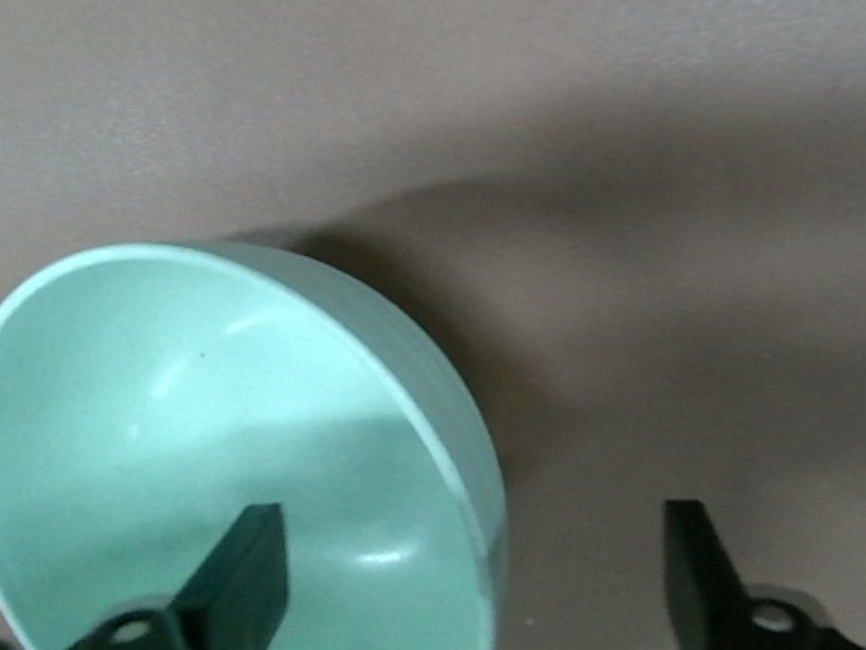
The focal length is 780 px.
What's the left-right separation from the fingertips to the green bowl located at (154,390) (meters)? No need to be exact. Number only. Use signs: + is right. -0.09
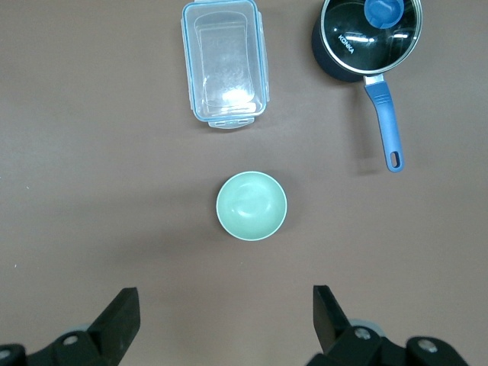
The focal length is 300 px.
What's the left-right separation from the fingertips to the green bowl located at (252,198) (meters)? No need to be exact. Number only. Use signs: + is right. 0.03
